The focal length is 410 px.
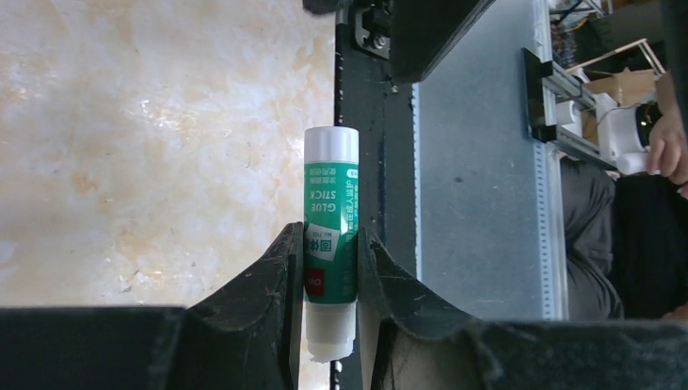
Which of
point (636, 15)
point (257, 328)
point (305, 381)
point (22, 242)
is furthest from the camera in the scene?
point (636, 15)

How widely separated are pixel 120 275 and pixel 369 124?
0.902 ft

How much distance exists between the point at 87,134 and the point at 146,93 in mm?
48

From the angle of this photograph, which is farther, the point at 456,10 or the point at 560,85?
the point at 560,85

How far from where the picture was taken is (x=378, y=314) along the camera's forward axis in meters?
0.085

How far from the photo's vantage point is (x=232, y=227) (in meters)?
0.311

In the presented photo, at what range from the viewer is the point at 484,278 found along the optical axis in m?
0.565

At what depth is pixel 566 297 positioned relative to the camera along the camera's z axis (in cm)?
77.4

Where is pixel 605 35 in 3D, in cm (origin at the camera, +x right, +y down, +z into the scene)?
(227.5, -138.9, 355.8)

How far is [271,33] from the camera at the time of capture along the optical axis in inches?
13.89

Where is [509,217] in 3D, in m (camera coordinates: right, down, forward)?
(0.254, 0.034, 0.635)

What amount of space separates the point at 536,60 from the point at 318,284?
760mm

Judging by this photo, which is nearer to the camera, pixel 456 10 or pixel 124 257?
pixel 456 10

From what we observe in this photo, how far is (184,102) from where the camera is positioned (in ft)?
0.956

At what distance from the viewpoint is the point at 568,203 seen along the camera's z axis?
900mm

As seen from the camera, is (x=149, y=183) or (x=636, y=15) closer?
(x=149, y=183)

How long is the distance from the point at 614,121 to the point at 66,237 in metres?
1.046

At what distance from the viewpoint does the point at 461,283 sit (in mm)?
523

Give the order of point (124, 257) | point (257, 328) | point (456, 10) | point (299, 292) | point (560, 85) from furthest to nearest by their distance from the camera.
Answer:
point (560, 85) → point (124, 257) → point (456, 10) → point (299, 292) → point (257, 328)

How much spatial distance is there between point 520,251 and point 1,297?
2.087ft

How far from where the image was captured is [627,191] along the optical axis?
1.040 m

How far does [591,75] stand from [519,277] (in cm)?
327.3

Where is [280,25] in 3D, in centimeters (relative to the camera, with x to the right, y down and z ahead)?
(-5.7, -15.2, 36.0)
